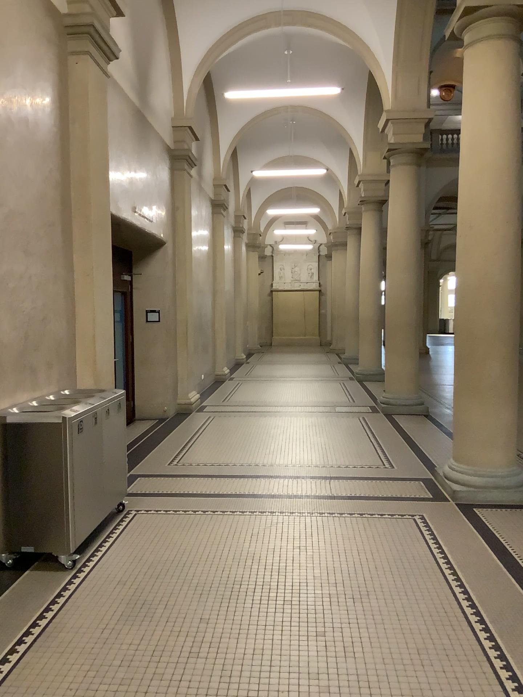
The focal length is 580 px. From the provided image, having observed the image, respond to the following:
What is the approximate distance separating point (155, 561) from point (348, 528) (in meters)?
1.44

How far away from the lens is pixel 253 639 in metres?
2.88

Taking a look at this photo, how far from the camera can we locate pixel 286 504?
15.8ft

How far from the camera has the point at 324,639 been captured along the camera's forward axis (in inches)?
113

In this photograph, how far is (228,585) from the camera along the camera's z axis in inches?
136

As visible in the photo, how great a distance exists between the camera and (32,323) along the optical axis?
4367mm

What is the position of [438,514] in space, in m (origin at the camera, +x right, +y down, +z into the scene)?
(1.40, 1.37, 4.55)

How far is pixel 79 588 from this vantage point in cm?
343

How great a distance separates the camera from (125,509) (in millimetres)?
4699

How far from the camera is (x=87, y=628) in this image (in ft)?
9.82

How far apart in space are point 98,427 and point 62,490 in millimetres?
560

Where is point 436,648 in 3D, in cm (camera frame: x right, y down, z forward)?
(85, 149, 280)

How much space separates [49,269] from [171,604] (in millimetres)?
2752

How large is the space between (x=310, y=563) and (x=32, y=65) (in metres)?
4.00

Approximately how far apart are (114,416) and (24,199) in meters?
1.72

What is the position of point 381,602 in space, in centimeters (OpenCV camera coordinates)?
(68, 146, 323)

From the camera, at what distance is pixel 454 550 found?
3910 mm
